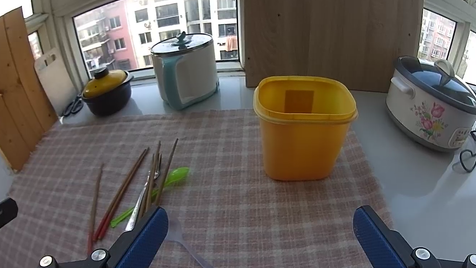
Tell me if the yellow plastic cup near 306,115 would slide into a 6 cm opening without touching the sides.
Nope.
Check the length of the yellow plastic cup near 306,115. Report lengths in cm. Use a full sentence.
Based on the photo, the length of the yellow plastic cup near 306,115 is estimated at 17.1 cm.
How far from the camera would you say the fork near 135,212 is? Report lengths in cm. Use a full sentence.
Looking through the camera, the fork near 135,212 is about 30.4 cm away.
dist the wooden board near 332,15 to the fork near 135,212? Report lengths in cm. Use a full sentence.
Going straight from the wooden board near 332,15 to the fork near 135,212 covers 63.0 cm.
